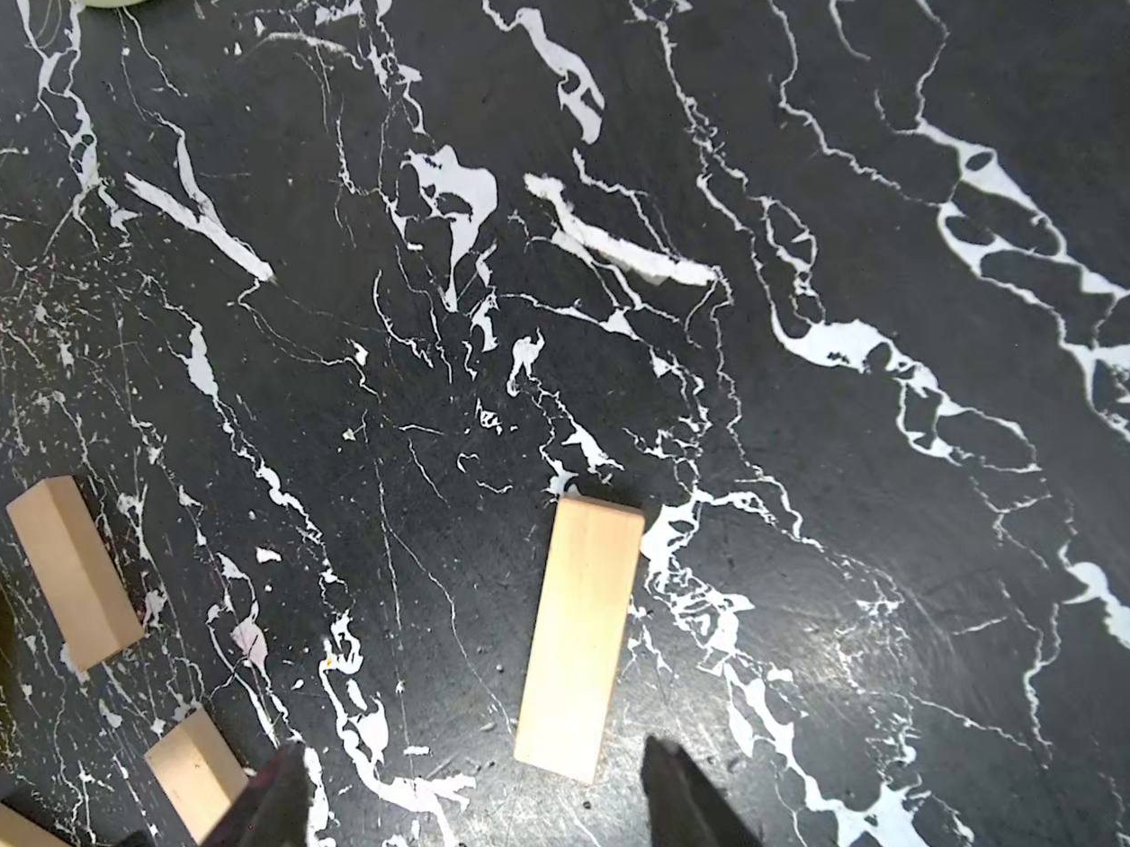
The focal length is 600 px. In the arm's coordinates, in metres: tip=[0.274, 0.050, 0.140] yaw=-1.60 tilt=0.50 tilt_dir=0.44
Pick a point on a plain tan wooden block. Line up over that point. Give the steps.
Plain tan wooden block: at (594, 543)
Going straight down, the gripper lands at: (567, 579)
Error right in the image ≈ 0.009 m
Error up in the image ≈ 0.012 m
Image right, in the arm's axes = (cos(yaw), sin(yaw)) = (cos(-1.60), sin(-1.60)) = (-0.029, -1.000)
Image up, in the arm's axes = (-sin(yaw), cos(yaw)) = (1.000, -0.029)
Move = error right × image right + error up × image up = 0.009 × (-0.029, -1.000) + 0.012 × (1.000, -0.029) = (0.012, -0.009) m
Target = tip + move = (0.274, 0.050) + (0.012, -0.009) = (0.286, 0.041) m
Length of the move = √(0.012² + (-0.009)²) = 0.015 m
Lined up already (within 0.02 m)? 0.015 < 0.02, so yes
